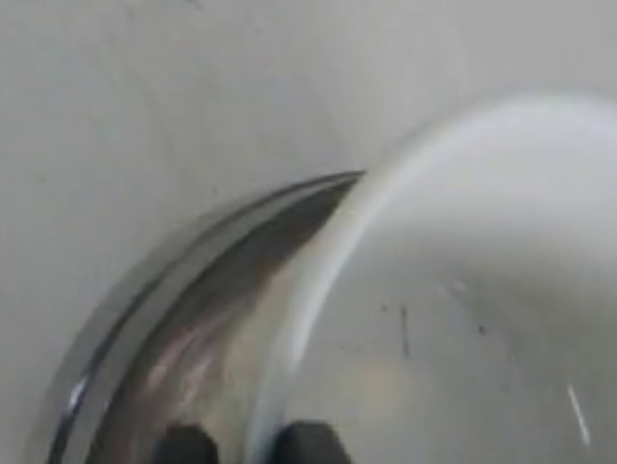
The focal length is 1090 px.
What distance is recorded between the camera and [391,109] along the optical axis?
286mm

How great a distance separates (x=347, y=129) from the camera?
0.915ft

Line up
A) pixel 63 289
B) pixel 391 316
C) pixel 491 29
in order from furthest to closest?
pixel 491 29 > pixel 63 289 > pixel 391 316

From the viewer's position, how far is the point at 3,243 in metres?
0.24

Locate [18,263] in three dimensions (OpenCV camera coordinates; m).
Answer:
(-0.064, 0.007, 0.239)

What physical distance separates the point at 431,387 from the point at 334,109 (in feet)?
0.37

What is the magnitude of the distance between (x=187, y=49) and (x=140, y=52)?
0.039 feet

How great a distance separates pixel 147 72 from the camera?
10.03 inches

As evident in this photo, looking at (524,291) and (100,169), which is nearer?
(524,291)

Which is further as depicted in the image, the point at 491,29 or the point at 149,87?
the point at 491,29

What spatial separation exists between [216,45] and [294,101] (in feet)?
0.08

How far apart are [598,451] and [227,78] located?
0.417 feet

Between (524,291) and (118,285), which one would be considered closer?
(524,291)

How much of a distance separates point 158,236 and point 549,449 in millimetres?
107

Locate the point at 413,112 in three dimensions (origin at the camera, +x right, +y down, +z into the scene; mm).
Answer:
(28, -32, 289)

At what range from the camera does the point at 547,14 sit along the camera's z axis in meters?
0.31

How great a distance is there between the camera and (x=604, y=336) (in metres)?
0.18

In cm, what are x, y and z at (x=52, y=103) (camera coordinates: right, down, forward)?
(-5.8, -2.9, 24.4)

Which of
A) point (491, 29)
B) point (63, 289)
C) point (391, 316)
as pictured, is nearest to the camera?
point (391, 316)

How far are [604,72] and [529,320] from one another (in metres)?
0.16

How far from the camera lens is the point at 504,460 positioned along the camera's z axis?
185 millimetres

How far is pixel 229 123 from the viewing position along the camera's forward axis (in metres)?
0.26

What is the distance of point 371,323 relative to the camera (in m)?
0.17
